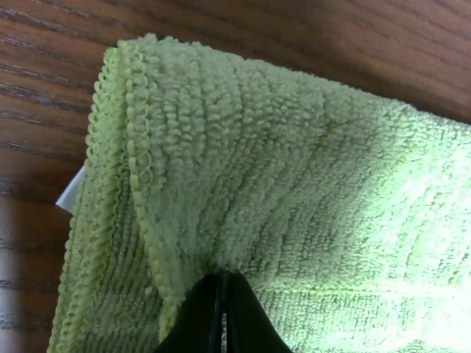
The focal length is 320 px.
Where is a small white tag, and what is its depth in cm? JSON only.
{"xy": [67, 200], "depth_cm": 7.9}
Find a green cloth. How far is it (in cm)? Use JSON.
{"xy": [270, 175], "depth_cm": 8.9}
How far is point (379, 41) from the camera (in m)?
0.11
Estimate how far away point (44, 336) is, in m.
0.08
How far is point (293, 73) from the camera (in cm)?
8.8
